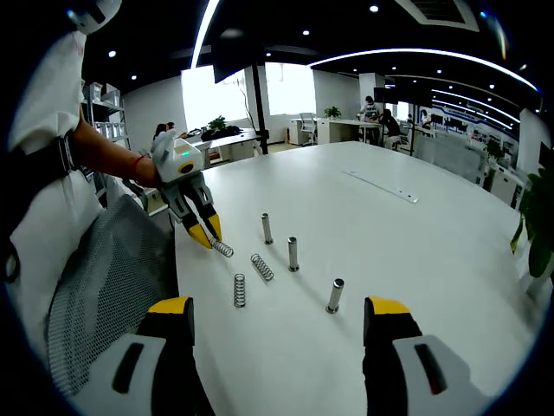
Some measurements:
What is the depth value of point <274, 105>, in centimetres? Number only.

448.8

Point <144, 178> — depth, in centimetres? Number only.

25.9

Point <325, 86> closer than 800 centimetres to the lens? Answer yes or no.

yes

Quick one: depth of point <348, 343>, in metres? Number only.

0.164

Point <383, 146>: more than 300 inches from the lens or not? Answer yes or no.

no

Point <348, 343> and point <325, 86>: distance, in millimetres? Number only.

6389

